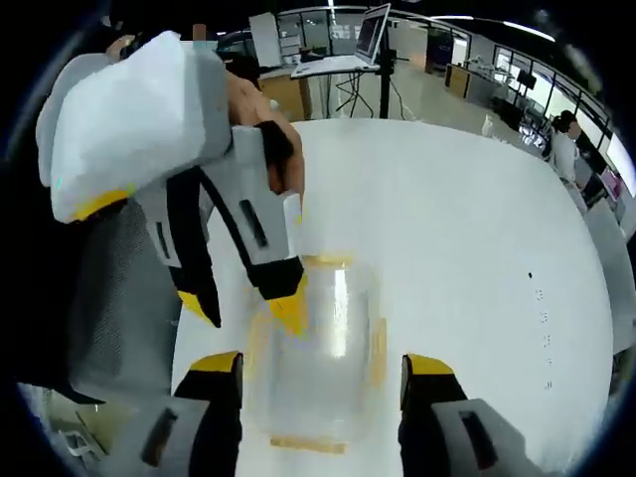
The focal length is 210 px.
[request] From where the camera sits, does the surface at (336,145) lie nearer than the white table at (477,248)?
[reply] No.
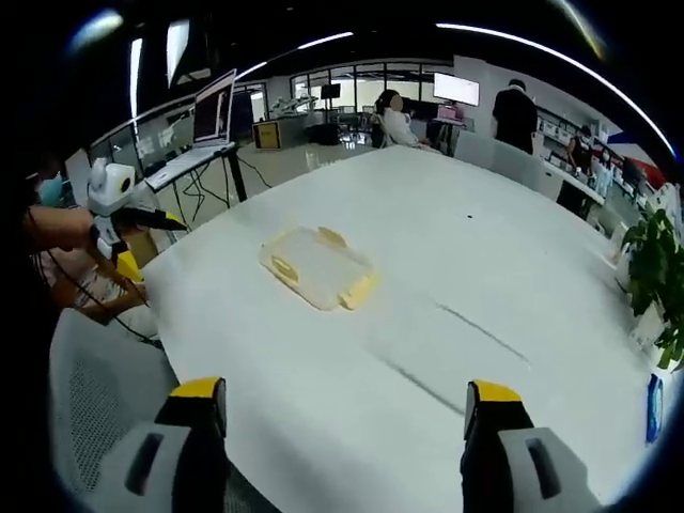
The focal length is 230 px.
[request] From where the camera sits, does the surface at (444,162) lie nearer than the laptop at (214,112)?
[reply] No.
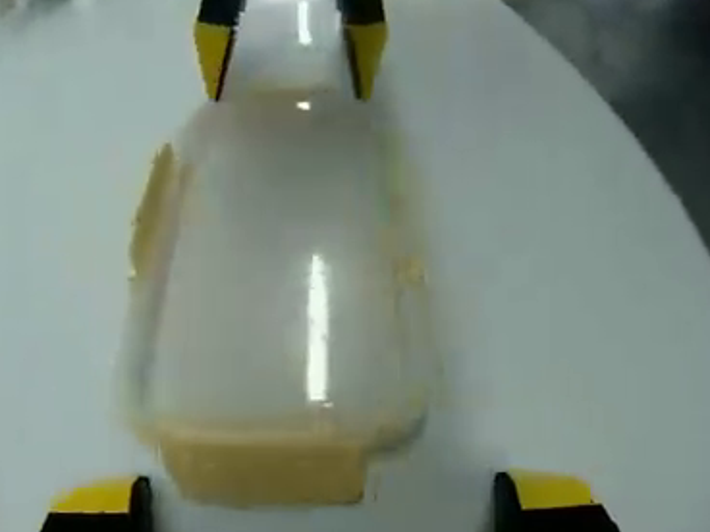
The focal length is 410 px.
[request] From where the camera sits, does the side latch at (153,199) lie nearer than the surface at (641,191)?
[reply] Yes.
